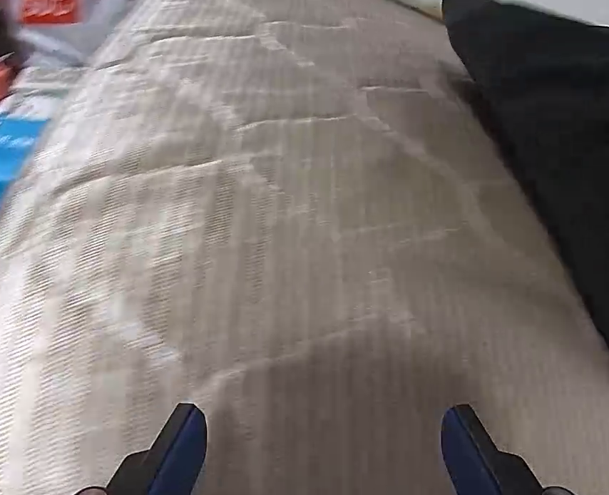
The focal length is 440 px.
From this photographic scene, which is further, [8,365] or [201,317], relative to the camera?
[201,317]

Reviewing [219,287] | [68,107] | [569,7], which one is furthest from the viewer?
[569,7]

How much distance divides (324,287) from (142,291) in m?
0.08

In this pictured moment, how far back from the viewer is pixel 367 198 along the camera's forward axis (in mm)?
240

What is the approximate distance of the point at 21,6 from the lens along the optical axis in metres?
0.38

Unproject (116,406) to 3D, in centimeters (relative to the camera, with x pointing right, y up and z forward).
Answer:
(-6.5, -5.3, 13.4)

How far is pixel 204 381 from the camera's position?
150mm

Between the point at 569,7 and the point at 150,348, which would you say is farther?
the point at 569,7

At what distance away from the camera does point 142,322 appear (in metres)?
0.16

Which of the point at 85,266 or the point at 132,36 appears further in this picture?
the point at 132,36

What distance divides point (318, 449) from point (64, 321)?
106 millimetres

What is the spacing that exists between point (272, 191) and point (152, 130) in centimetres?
7.4

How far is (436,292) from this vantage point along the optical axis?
21.5 cm

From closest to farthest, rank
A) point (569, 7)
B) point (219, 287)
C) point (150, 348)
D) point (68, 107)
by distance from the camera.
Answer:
point (150, 348) → point (219, 287) → point (68, 107) → point (569, 7)

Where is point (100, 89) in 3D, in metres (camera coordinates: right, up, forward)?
(-0.120, 0.096, 0.228)

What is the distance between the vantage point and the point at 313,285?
192 mm

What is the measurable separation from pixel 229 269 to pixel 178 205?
0.04m

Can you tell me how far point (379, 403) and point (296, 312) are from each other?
0.05 m

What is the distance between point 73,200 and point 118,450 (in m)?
0.11

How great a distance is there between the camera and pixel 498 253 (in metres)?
0.25

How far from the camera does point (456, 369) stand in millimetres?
190

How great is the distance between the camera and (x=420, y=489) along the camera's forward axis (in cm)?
15.0

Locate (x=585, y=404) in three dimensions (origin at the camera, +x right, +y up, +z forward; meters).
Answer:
(0.158, -0.084, 0.199)
